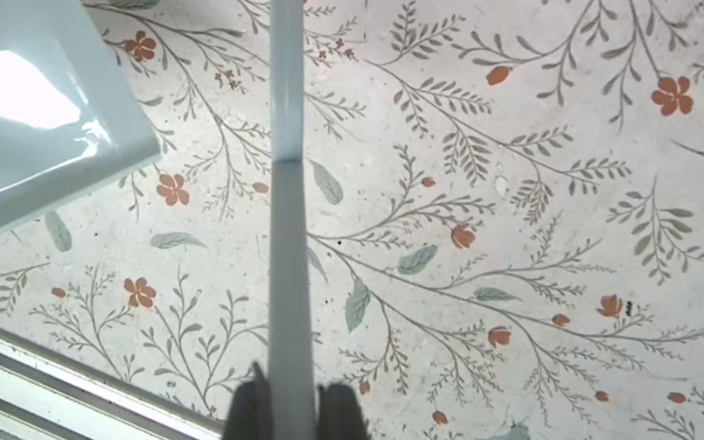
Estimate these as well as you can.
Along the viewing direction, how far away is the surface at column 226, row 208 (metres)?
0.316
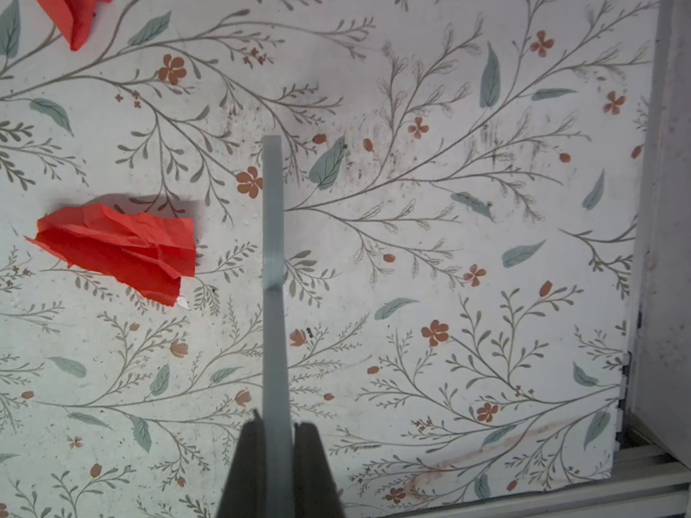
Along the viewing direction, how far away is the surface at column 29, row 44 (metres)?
0.171
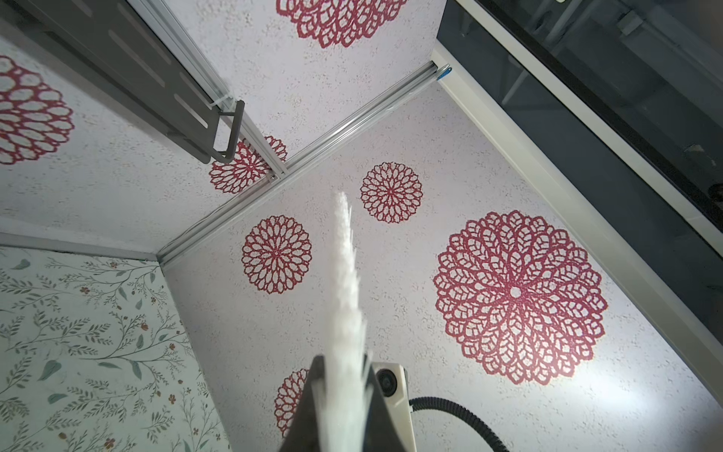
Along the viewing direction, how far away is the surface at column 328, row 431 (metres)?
0.065
